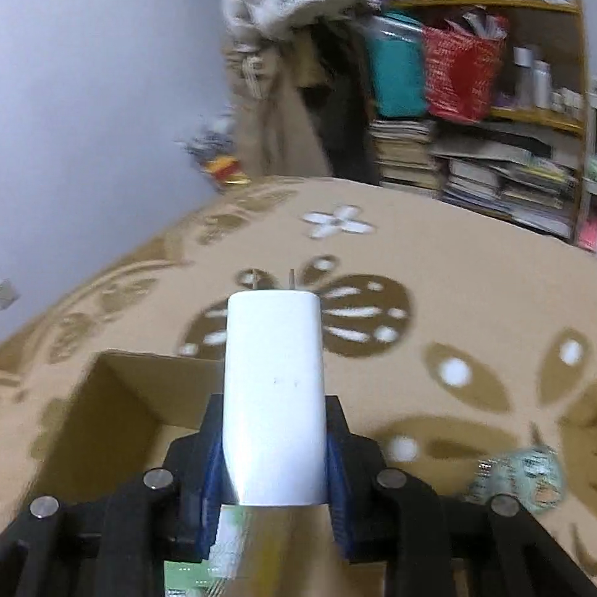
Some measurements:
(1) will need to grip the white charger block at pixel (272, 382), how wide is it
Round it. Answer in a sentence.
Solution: Edge to edge, the white charger block at pixel (272, 382) spans 3 cm.
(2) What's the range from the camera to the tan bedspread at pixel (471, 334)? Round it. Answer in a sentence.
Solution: Measured from the camera, the tan bedspread at pixel (471, 334) is 32 cm away.
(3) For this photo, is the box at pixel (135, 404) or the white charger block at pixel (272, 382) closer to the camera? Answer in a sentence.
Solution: Comparing the box at pixel (135, 404) with the white charger block at pixel (272, 382), the nearer to the camera is the white charger block.
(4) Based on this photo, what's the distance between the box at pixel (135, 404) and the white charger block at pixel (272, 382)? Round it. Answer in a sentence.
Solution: The box at pixel (135, 404) and the white charger block at pixel (272, 382) sit about 23 cm from each other.
